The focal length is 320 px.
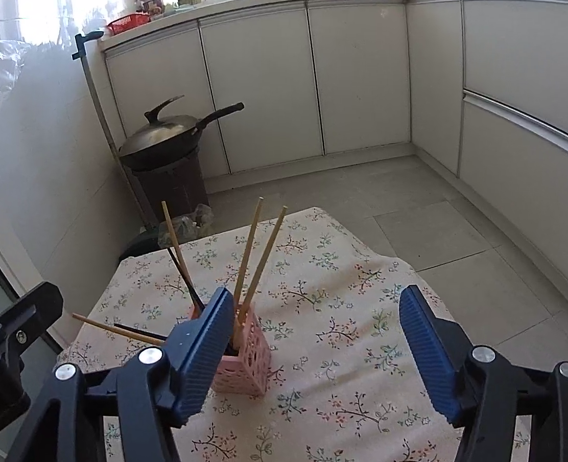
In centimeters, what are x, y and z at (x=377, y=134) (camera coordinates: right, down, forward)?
(39.8, -41.5, 126.5)

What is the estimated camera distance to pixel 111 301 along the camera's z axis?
0.508 meters

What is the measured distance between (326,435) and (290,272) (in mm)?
264

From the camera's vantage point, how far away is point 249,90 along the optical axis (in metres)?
1.108

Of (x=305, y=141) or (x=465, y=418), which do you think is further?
(x=305, y=141)

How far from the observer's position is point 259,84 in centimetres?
109.9

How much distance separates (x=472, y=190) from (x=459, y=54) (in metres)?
0.466

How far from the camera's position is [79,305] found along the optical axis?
27.73 inches

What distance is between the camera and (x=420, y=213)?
1.005 meters

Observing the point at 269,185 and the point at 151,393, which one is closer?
the point at 151,393

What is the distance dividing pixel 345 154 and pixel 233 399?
1157 millimetres

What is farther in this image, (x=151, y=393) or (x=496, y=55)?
(x=496, y=55)

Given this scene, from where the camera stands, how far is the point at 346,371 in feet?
1.139

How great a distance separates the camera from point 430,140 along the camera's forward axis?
3.644 ft

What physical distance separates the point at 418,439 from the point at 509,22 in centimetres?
86.3

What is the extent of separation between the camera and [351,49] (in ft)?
3.420

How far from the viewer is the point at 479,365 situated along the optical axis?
0.223ft

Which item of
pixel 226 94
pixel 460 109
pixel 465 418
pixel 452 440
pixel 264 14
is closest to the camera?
pixel 465 418

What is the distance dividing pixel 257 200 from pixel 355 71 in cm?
64.8

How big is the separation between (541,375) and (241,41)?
1.212m

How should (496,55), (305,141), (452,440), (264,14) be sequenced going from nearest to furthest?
1. (452,440)
2. (496,55)
3. (264,14)
4. (305,141)

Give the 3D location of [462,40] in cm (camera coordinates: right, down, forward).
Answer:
(52.2, -57.1, 70.3)

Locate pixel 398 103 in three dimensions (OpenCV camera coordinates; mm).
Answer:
(473, -537, 1186)
